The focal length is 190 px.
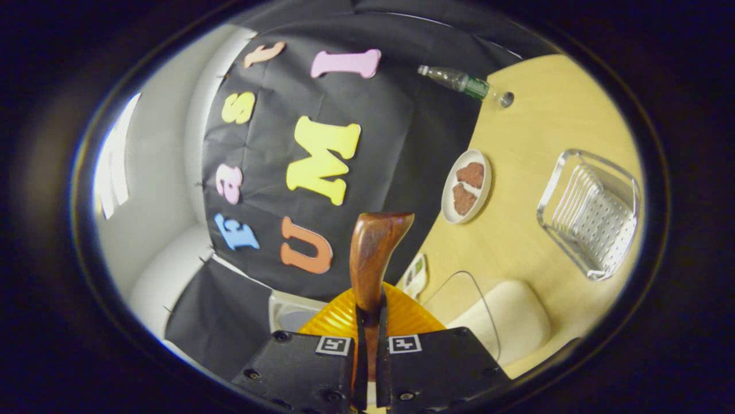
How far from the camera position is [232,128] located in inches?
27.31

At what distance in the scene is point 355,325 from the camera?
0.081 metres

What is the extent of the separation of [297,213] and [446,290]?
0.699 m

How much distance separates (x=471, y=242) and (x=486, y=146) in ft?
0.932

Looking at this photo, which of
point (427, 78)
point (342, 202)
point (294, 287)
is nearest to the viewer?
point (427, 78)

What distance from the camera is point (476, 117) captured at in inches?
19.38

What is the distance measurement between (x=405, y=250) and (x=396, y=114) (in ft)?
2.016

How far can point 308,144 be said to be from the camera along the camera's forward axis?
26.82 inches

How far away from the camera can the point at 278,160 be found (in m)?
0.729

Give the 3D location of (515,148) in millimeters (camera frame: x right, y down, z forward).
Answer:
(292, -139, 257)

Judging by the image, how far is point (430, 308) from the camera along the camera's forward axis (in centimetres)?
39.7

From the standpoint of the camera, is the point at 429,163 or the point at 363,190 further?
the point at 363,190

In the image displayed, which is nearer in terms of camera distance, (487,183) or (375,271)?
(375,271)

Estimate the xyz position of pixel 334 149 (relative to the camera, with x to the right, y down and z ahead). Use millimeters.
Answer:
(-136, -267, 667)

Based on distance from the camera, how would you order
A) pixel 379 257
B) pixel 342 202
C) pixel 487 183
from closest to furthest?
pixel 379 257, pixel 487 183, pixel 342 202

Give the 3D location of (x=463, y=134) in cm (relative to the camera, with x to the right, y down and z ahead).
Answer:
(33.4, -30.4, 53.5)

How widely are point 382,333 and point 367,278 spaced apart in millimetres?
36

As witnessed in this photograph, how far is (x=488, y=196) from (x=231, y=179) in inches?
44.96

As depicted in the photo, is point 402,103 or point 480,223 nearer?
point 480,223

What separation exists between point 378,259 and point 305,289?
106.3 cm

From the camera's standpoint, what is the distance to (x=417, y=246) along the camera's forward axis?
74.8 centimetres

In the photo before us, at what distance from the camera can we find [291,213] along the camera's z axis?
80.4 centimetres

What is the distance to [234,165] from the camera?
2.536 ft
